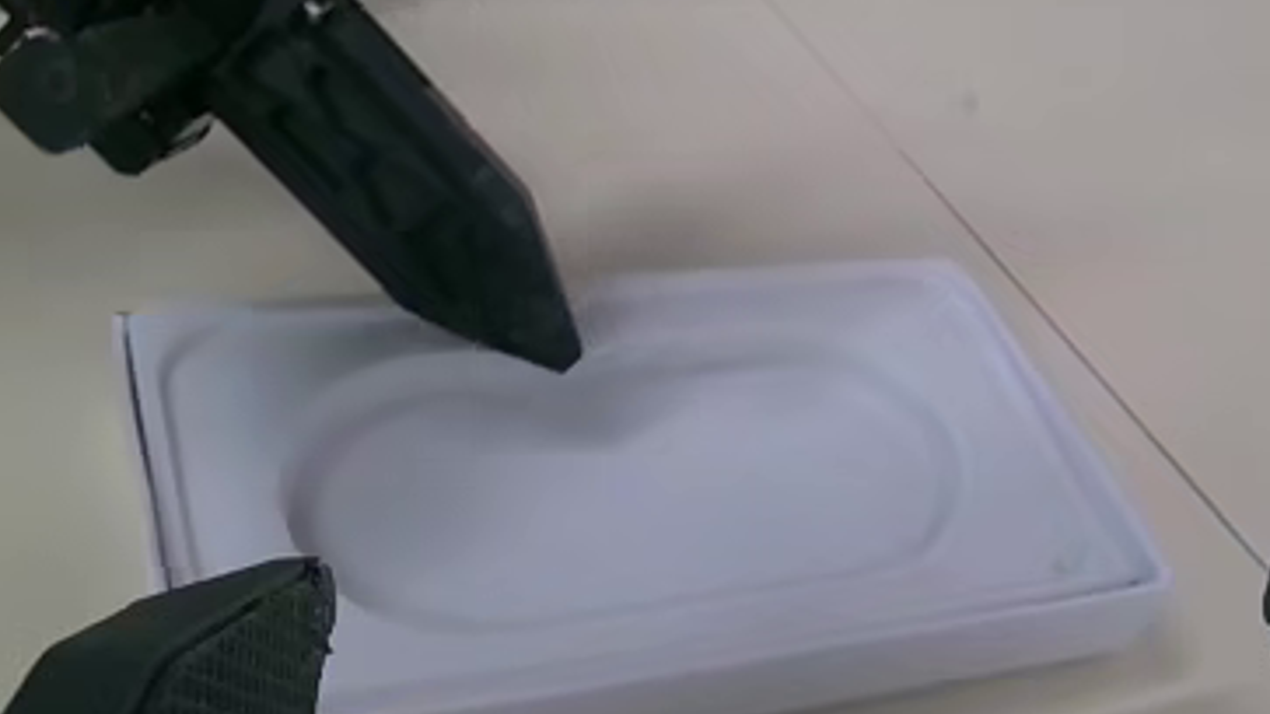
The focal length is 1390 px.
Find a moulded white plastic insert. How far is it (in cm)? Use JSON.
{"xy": [806, 484], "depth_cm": 27.7}
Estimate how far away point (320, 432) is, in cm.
25.8
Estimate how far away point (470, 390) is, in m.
0.274
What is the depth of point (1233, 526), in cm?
30.0
